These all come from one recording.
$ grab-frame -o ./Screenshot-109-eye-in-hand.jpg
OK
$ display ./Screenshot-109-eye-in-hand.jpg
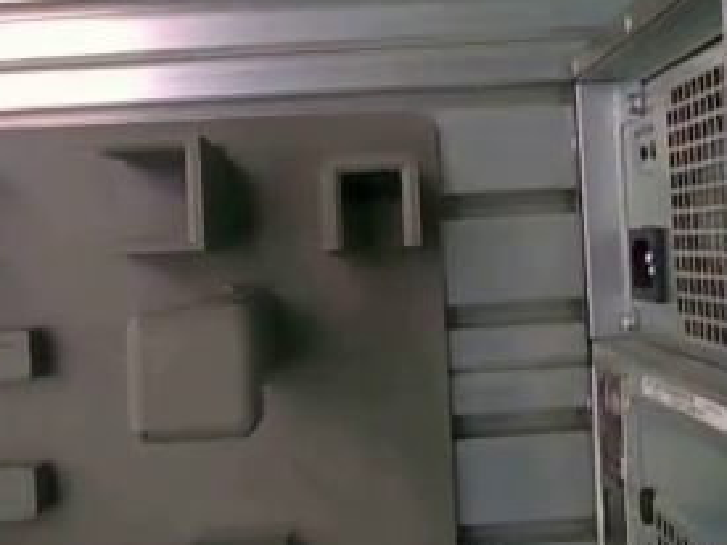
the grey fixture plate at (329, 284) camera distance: 373 mm
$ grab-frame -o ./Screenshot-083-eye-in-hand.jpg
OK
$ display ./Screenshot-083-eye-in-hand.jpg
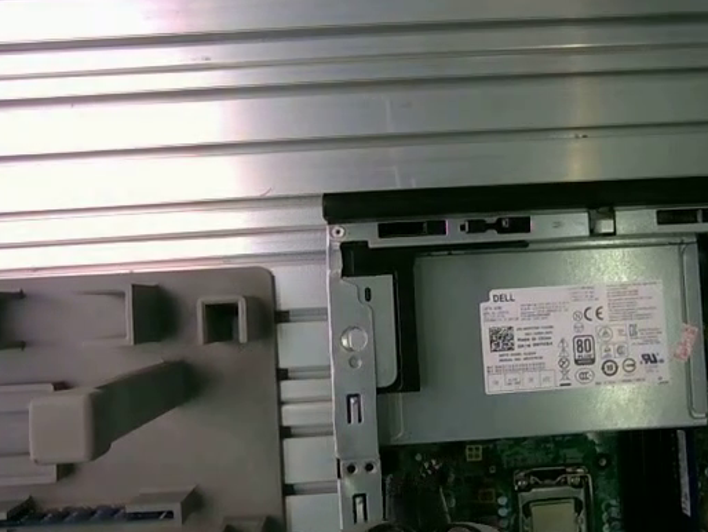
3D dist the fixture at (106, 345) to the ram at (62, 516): 122 mm
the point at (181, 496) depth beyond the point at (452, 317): 134 mm
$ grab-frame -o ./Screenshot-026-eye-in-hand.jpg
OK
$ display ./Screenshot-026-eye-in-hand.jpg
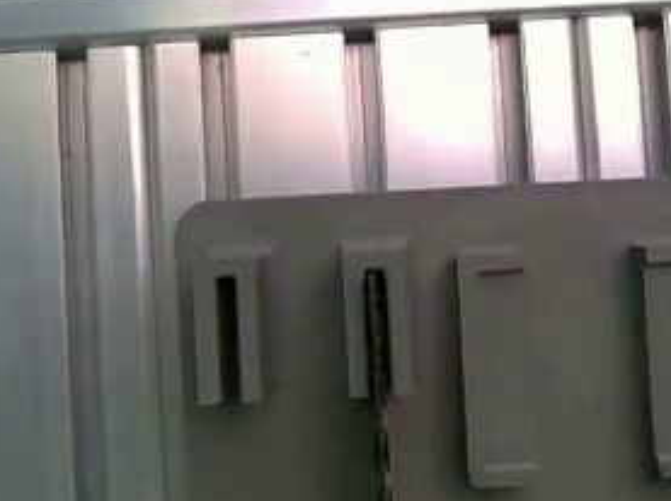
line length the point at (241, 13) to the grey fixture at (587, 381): 135 mm
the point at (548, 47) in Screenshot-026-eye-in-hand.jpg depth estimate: 258 mm
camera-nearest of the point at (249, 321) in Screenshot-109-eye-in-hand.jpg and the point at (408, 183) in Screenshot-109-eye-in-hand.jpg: the point at (249, 321) in Screenshot-109-eye-in-hand.jpg
